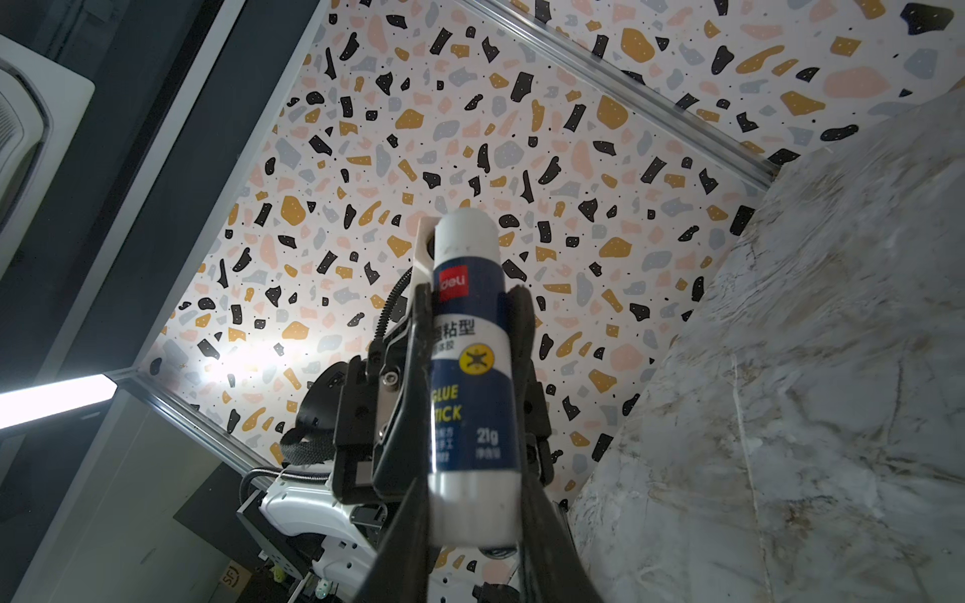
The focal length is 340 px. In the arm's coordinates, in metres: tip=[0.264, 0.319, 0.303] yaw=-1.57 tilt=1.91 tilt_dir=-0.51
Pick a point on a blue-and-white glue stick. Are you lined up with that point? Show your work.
Blue-and-white glue stick: at (474, 474)
Going straight down, the gripper lands: below the image
Error right in the image ~ 0.008 m
Error up in the image ~ -0.015 m, ignoring height (the point only appears above the landing spot because of the viewpoint)
Image right, in the arm's axes = (cos(yaw), sin(yaw)) = (cos(-1.57), sin(-1.57)) = (0.001, -1.000)
Image up, in the arm's axes = (-sin(yaw), cos(yaw)) = (1.000, 0.001)
Move = error right * image right + error up * image up = 0.008 * (0.001, -1.000) + (-0.015) * (1.000, 0.001) = (-0.015, -0.008) m
Goal = tip + move = (0.264, 0.319) + (-0.015, -0.008) = (0.249, 0.311) m
Length of the move = sqrt((-0.015)**2 + (-0.008)**2) = 0.017 m
Lined up (within 0.02 m)? 0.017 < 0.02, so yes
